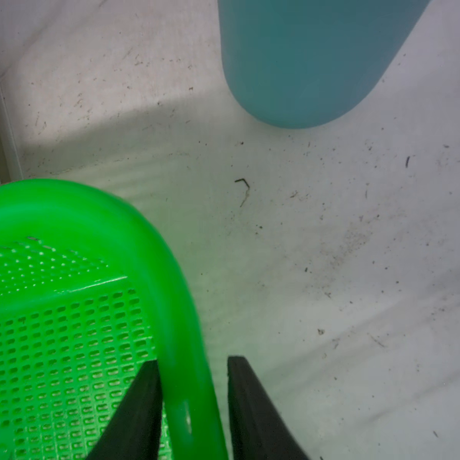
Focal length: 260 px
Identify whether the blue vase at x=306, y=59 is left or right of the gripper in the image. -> From what I can see, right.
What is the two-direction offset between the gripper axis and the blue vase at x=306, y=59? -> Move 4.9 centimetres to the right and 9.8 centimetres up.
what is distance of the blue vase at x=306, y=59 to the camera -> 11.2 centimetres or so.
